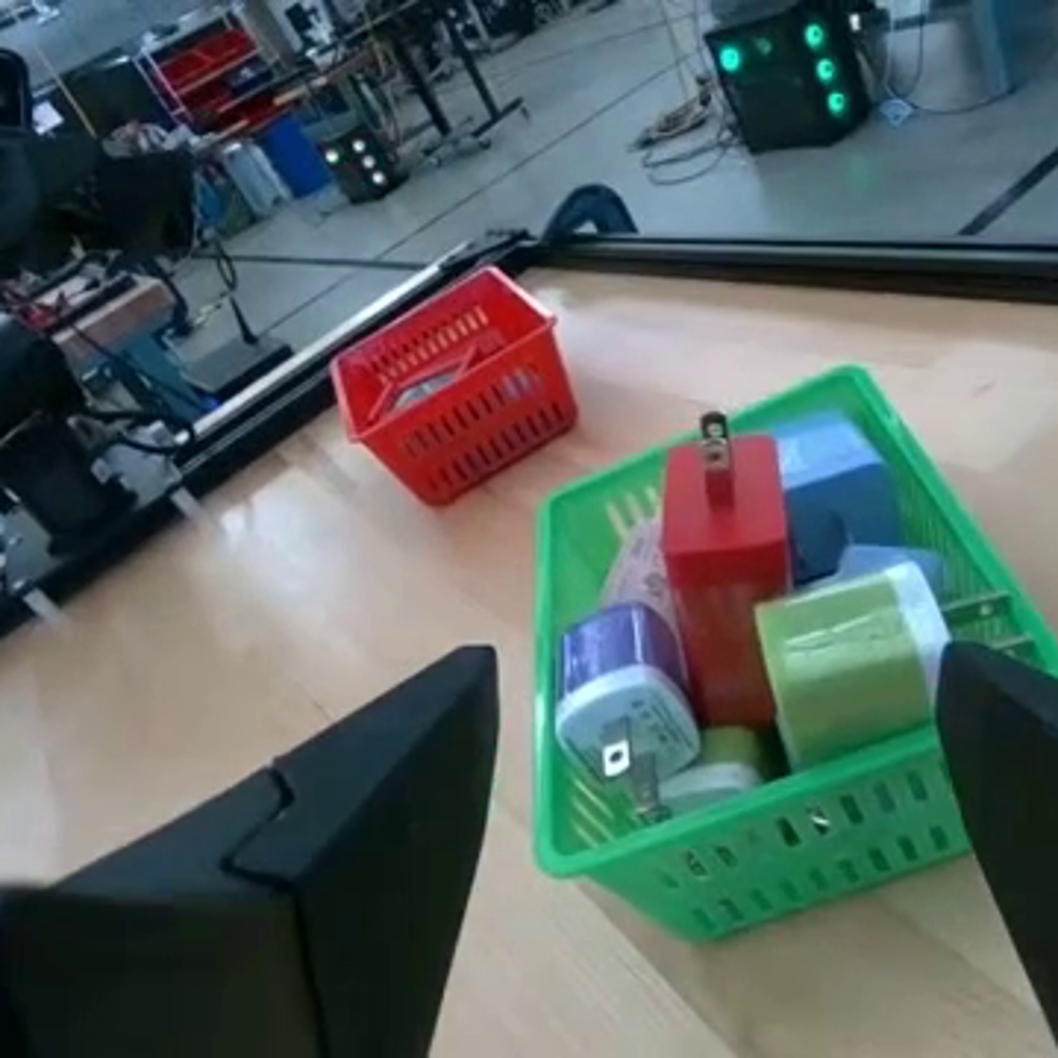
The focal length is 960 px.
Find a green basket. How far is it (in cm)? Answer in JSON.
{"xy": [856, 821], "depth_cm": 19.9}
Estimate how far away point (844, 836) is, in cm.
20.2
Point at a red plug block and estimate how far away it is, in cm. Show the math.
Pixel: (724, 509)
Edge pixels: (725, 427), (725, 724)
Size in pixels = 724 − 427 = 297 px
Real size ≈ 7.2 cm
Distance from the camera = focal length × real size ÷ size in pixels = 960 × 7.2 ÷ 297 = 23.3 cm
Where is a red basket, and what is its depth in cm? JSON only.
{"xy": [451, 348], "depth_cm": 58.1}
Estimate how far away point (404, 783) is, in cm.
7.6
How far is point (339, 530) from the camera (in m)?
0.517
